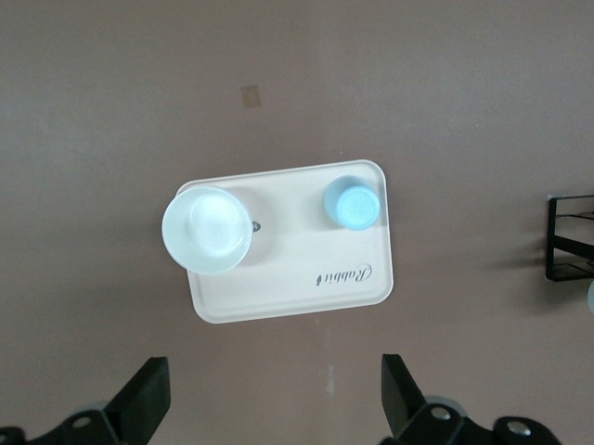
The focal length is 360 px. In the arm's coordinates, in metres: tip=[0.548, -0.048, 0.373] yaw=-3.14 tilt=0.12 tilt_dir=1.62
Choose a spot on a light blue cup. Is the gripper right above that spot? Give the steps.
Light blue cup: at (351, 204)
Where the gripper would land: (291, 216)
Offset right in the image ≈ 0.075 m
Offset up in the image ≈ 0.031 m
Image right, in the arm's axes = (cos(yaw), sin(yaw)) = (cos(-3.14), sin(-3.14)) = (-1.000, -0.002)
Image up, in the arm's axes = (-sin(yaw), cos(yaw)) = (0.002, -1.000)
Move = offset right * image right + offset up * image up = 0.075 * (-1.000, -0.002) + 0.031 * (0.002, -1.000) = (-0.075, -0.031) m
Target = tip + move = (0.548, -0.048) + (-0.075, -0.031) = (0.473, -0.079) m
Length of the move = sqrt((-0.075)^2 + (-0.031)^2) = 0.081 m
Lined up (within 0.02 m)? 0.081 >= 0.02, so no
